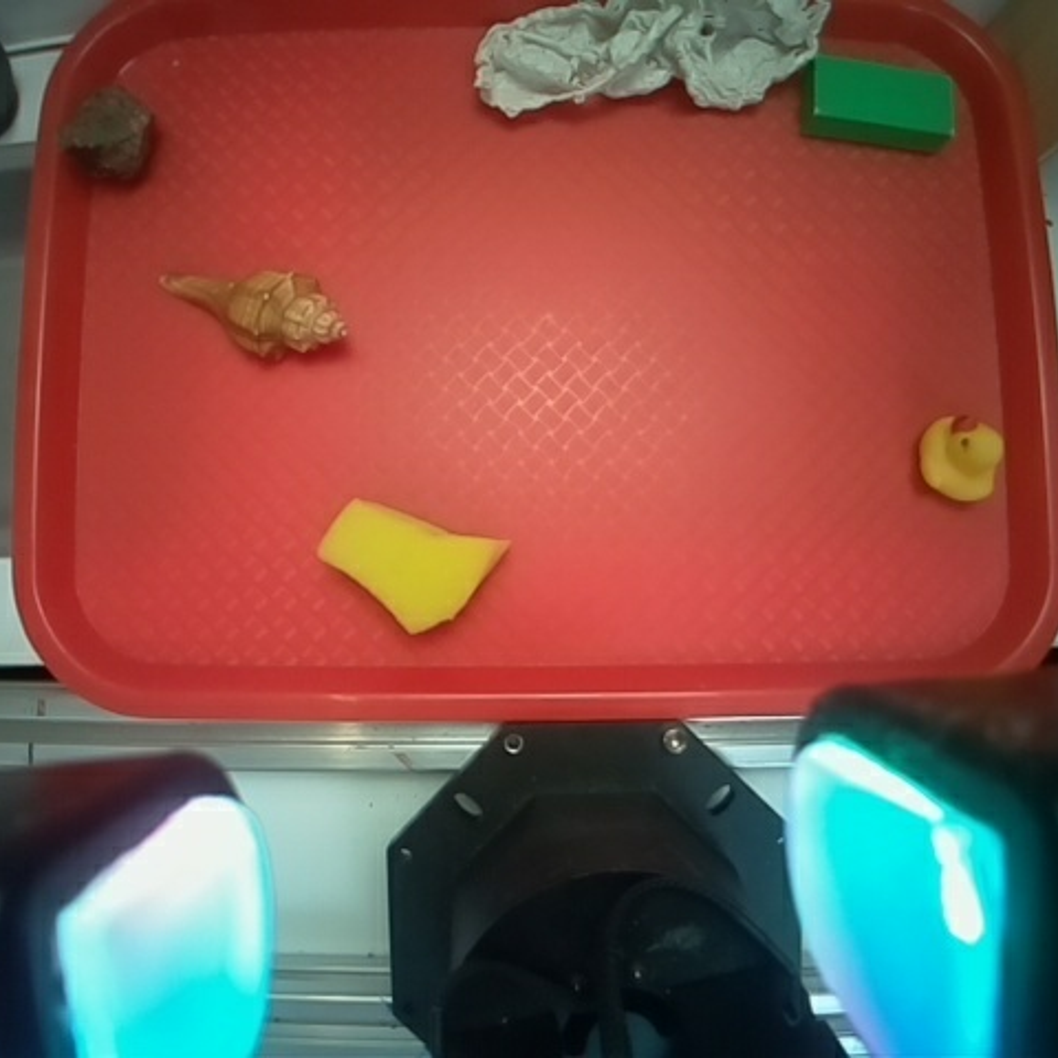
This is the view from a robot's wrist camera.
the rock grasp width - 3.3 centimetres
